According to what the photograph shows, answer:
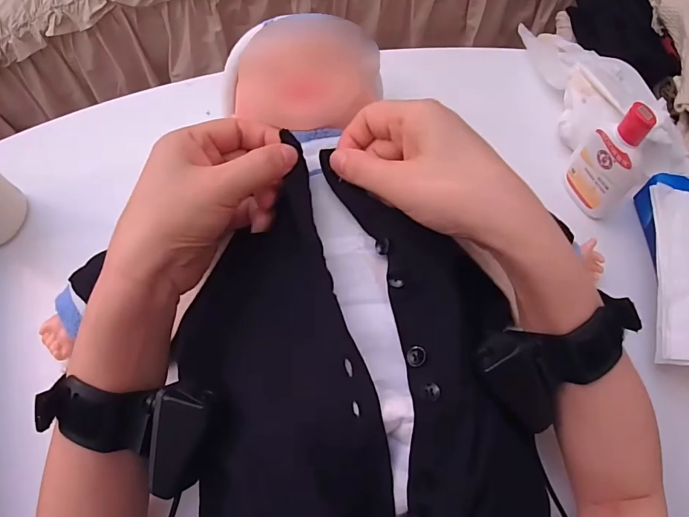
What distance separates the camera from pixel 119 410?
0.201 metres

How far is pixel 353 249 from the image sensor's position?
0.252 metres

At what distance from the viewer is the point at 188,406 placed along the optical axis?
20.3 cm

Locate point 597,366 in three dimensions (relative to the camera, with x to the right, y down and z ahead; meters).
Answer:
(0.142, 0.054, 0.219)

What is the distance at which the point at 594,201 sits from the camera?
37.8cm

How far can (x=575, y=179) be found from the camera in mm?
387

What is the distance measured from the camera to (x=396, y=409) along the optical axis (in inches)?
8.09

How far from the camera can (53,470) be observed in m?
0.197

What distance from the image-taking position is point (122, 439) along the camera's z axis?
0.668ft

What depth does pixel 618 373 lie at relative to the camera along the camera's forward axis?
22.8 centimetres
